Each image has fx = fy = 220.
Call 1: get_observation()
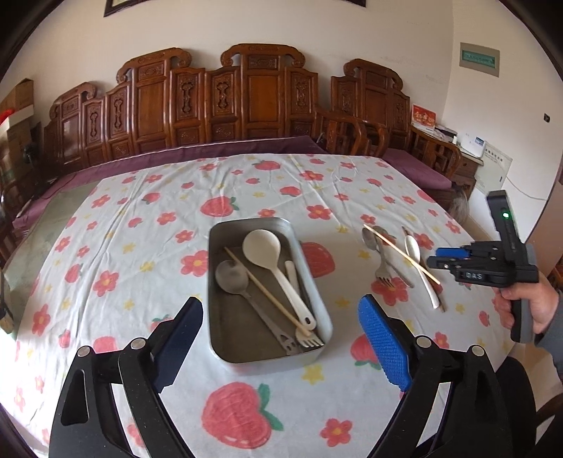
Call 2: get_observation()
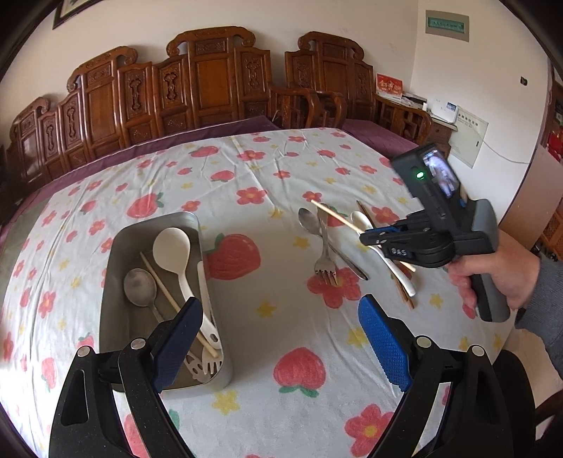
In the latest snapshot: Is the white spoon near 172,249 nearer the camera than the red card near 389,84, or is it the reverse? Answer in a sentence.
That would be the white spoon.
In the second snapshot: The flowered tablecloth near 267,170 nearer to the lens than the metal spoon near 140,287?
no
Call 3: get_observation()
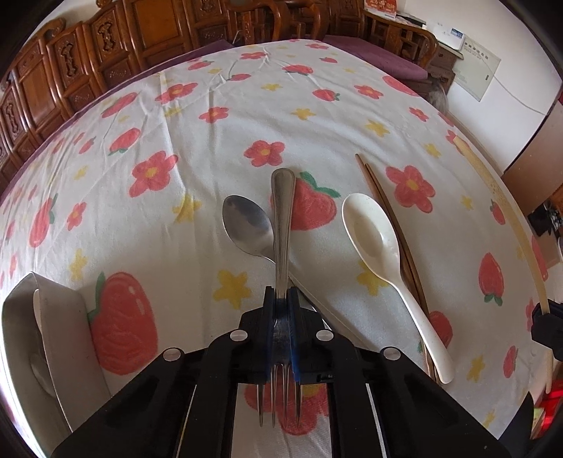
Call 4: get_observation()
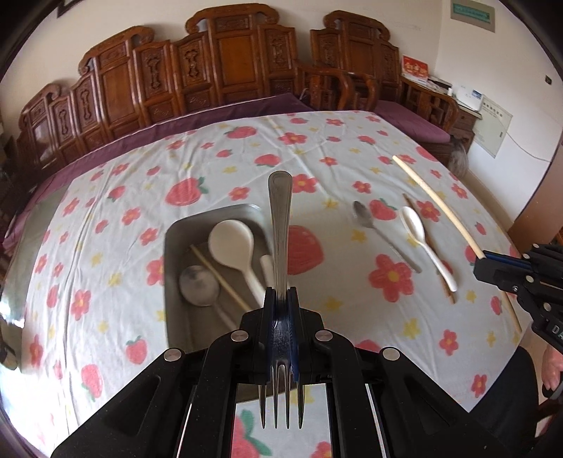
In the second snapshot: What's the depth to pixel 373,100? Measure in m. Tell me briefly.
Approximately 1.255 meters.
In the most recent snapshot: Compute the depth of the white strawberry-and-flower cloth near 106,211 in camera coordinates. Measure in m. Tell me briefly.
Around 0.340 meters.
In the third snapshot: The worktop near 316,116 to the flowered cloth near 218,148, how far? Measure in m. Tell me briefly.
Best guess: 0.111 meters.
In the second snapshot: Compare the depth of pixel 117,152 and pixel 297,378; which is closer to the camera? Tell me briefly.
Should be pixel 297,378.
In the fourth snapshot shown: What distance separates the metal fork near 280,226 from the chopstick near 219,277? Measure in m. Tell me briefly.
Around 0.140 meters.
